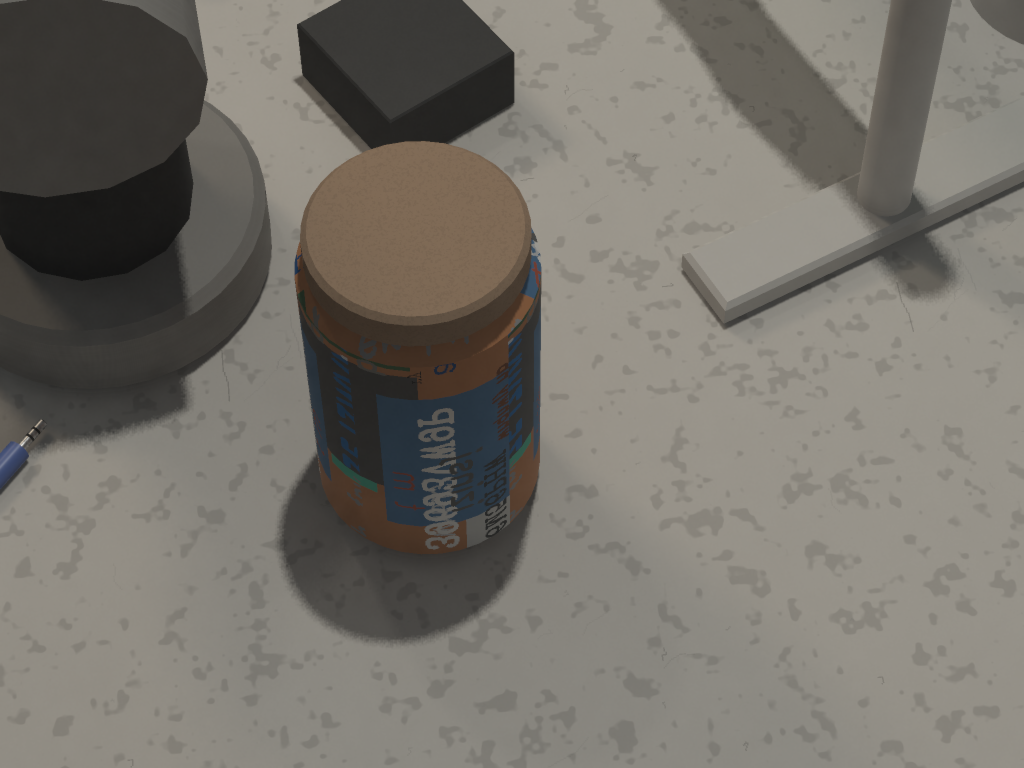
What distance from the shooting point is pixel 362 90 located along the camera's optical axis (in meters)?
0.95

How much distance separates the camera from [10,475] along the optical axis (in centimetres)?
88.8

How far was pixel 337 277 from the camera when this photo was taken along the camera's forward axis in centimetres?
76.7

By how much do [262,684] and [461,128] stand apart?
24.8 cm

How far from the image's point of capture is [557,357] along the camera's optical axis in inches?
36.25

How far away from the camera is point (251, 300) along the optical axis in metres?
0.93

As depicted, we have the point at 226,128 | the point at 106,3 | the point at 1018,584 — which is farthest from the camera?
the point at 226,128

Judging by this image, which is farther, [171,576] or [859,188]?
[859,188]

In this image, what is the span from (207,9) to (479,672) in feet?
1.05

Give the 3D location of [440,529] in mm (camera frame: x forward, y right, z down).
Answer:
(854, -24, 50)

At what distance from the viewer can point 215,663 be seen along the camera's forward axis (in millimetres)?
851

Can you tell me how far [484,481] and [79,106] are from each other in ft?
0.59

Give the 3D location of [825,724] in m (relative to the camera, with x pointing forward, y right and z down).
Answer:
(0.837, 0.105, 0.114)

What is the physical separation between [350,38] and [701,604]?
266 mm

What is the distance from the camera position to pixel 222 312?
2.981 ft

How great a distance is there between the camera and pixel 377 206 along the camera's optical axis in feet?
2.57

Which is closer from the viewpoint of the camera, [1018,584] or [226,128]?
[1018,584]

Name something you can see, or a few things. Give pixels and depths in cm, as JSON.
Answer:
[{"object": "box", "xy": [406, 68], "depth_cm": 95.8}]
